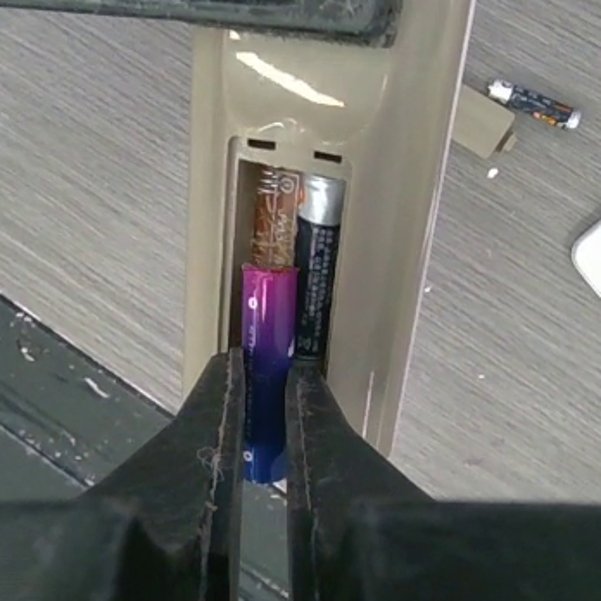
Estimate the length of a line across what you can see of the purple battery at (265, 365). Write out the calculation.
Actual size ≈ 4.0 cm
Edges: (260, 482), (270, 270)
Size in the image = √((270 − 260)² + (482 − 270)²) = 212 px
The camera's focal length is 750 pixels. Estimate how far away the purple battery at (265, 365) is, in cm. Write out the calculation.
Depth = focal length × actual size / size in the image = 750 × 4.0 / 212 = 14.2 cm
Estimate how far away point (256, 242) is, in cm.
14.6
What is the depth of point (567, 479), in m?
0.359
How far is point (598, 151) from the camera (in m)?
0.340
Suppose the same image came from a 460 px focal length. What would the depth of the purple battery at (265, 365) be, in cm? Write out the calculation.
Depth = focal length × actual size / size in the image = 460 × 4.0 / 212 = 8.7 cm
